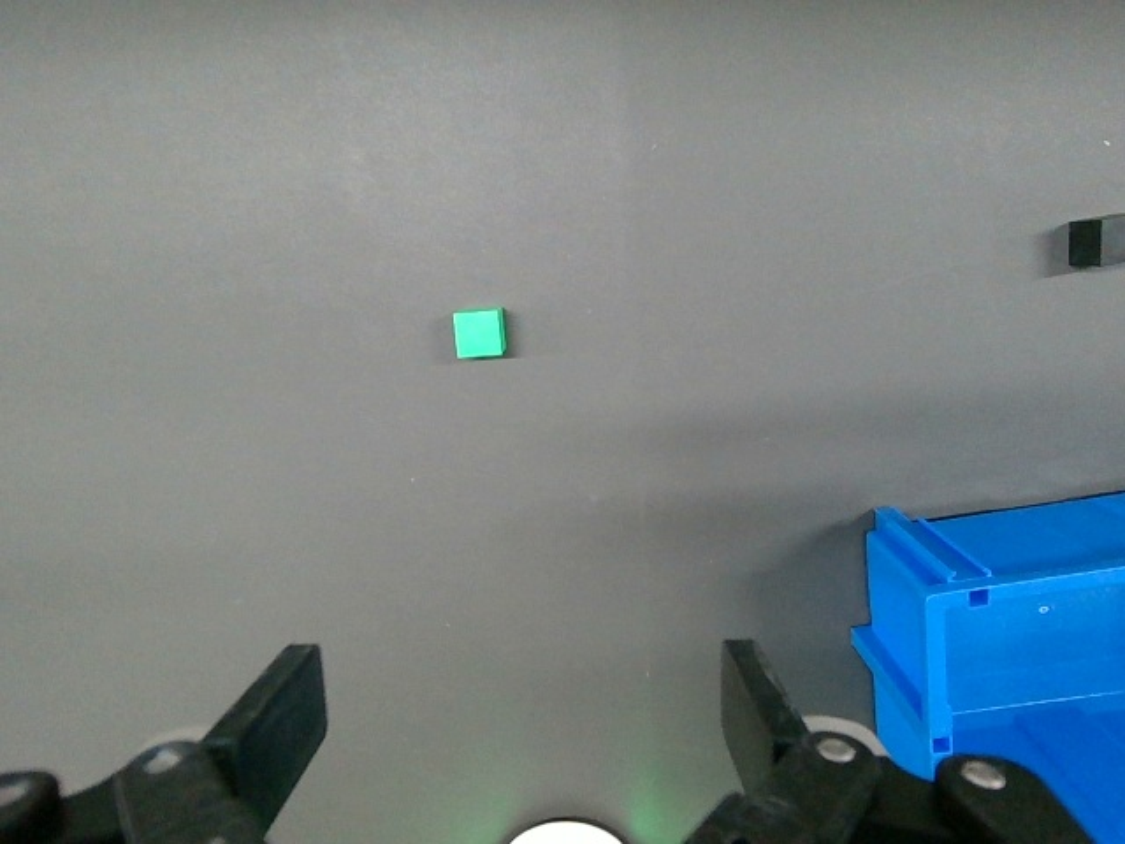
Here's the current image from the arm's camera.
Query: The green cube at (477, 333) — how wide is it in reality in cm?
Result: It measures about 4.1 centimetres.
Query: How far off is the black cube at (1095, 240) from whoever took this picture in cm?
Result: Roughly 52.9 centimetres from the viewpoint.
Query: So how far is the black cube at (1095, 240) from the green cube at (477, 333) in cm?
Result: The distance is about 49.0 centimetres.
